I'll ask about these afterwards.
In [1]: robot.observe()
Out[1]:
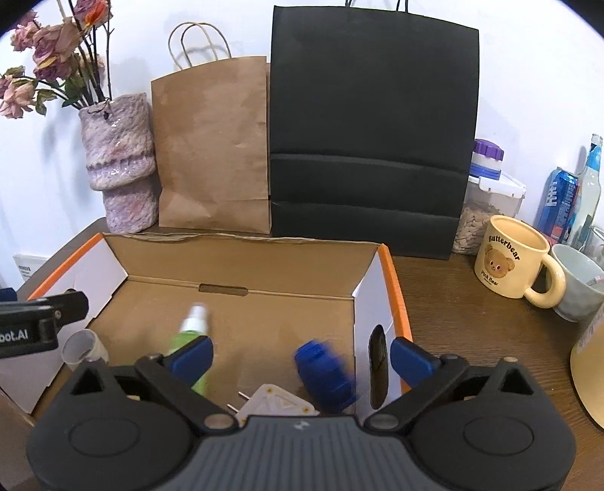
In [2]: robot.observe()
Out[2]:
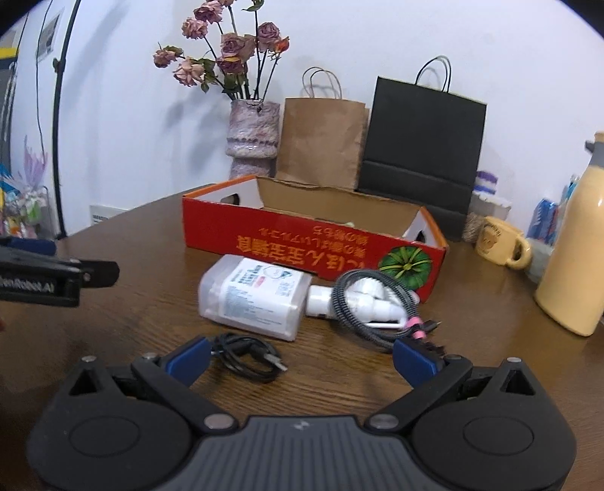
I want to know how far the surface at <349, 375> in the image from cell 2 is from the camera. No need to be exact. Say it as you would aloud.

Eight inches.

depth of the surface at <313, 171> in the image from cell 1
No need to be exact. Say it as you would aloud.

Thirteen inches.

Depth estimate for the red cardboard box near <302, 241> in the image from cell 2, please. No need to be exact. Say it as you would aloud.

Twelve inches.

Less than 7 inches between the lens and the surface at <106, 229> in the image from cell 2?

No.

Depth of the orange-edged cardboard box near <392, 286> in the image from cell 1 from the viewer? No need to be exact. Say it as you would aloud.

Eight inches.

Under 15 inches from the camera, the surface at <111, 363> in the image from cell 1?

Yes.

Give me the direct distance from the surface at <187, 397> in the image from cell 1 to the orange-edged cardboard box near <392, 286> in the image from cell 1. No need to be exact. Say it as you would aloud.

Seven inches.

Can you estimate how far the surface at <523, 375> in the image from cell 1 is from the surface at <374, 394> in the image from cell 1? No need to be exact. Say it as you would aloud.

Five inches.

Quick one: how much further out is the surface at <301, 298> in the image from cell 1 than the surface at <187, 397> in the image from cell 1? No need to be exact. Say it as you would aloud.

Nine inches.

